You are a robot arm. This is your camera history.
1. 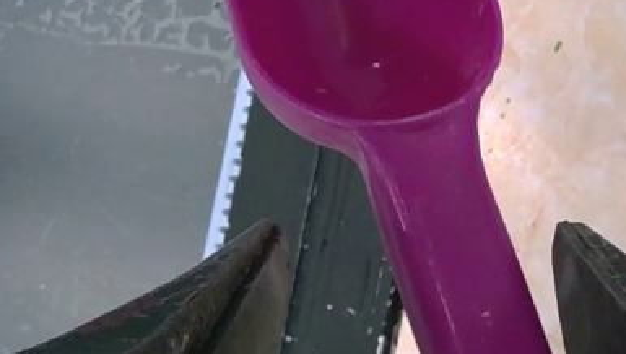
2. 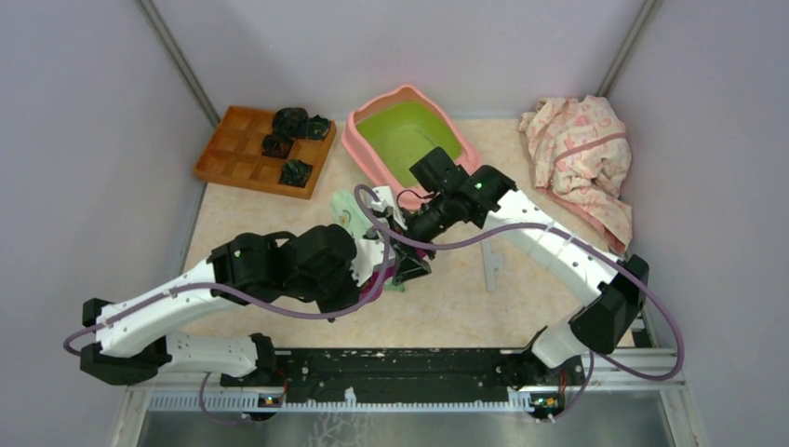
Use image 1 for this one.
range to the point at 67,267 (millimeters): 514
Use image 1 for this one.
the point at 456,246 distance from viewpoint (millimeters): 130
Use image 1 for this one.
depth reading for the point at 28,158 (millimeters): 537
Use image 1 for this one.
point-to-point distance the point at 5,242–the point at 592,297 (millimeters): 503
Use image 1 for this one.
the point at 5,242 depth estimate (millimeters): 542
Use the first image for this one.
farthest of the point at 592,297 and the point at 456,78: point at 456,78
